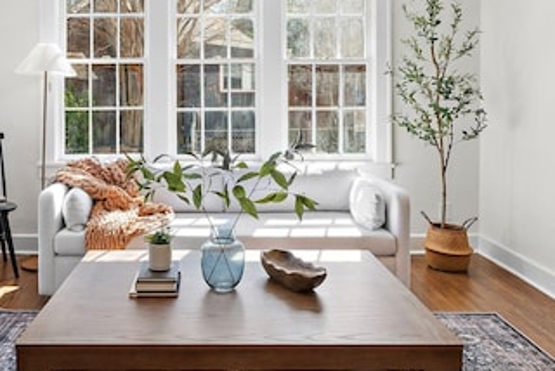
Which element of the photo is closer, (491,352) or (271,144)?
(491,352)

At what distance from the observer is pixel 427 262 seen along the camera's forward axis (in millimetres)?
4805

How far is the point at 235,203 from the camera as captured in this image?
15.3 ft

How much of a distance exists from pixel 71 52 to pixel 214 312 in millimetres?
3434

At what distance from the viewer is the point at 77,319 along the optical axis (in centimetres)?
226

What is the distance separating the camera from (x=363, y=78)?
5.21 metres

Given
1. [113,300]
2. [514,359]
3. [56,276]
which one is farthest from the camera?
[56,276]

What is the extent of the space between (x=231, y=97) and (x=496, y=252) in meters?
2.40

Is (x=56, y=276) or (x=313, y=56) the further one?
(x=313, y=56)

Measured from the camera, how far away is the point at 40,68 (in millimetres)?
4411

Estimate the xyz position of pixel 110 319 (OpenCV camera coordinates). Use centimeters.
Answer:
(-59, 46, 227)

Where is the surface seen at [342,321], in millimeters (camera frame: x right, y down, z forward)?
(225, 469, 2289)

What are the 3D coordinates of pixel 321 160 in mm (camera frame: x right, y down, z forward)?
(354, -211, 5166)

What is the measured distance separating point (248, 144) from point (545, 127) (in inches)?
86.9

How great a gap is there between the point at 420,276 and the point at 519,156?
3.67ft

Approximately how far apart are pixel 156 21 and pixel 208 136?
1.01 m

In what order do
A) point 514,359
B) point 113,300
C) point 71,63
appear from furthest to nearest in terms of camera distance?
point 71,63, point 514,359, point 113,300

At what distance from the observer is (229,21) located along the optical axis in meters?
5.08

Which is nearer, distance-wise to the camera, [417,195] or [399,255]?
[399,255]

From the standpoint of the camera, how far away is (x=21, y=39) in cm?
492

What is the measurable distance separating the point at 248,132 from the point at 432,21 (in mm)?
1675

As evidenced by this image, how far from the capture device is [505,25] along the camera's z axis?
186 inches

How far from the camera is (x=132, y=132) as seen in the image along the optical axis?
512 centimetres
